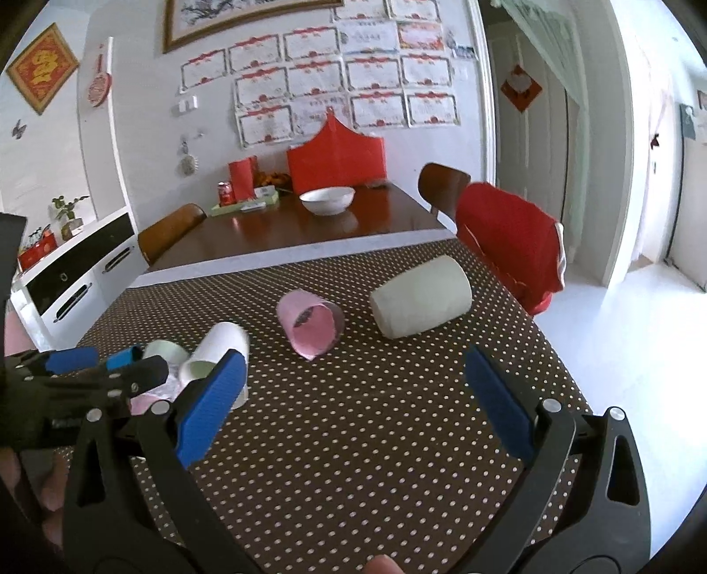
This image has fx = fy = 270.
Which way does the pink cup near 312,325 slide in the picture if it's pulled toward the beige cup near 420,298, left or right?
right

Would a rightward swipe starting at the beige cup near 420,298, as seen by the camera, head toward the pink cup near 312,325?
no

